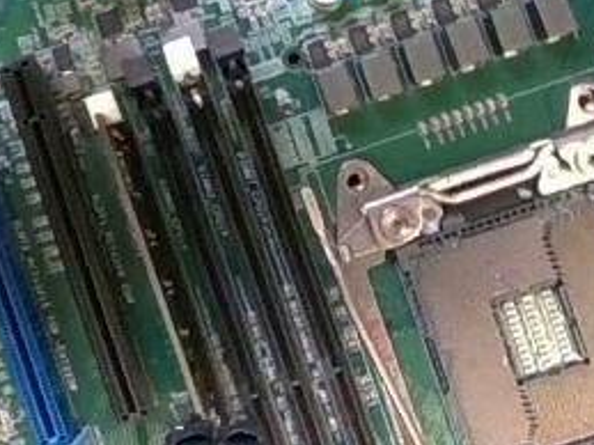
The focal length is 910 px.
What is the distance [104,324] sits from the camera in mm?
210

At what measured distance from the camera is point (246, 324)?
21.8cm

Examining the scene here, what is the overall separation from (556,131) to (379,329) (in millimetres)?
61

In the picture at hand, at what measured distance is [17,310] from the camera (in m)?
0.21

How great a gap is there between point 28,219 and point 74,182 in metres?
0.02

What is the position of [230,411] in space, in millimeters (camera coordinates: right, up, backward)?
(-16, -45, -217)

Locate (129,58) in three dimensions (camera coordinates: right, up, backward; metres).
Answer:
(-0.037, 0.036, -0.197)

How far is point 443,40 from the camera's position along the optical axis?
21.7 centimetres

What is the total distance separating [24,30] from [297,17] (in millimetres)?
67

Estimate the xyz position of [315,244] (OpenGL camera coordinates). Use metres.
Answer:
(0.004, -0.005, -0.220)

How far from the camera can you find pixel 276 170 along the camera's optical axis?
214 millimetres

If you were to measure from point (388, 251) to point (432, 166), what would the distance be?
2.2 centimetres

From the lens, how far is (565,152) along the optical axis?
21.8 cm

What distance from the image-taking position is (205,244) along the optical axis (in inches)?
8.44

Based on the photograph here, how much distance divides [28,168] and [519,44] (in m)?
0.12

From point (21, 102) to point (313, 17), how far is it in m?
0.07

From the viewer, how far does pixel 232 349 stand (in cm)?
21.6

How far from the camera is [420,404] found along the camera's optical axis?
222 mm
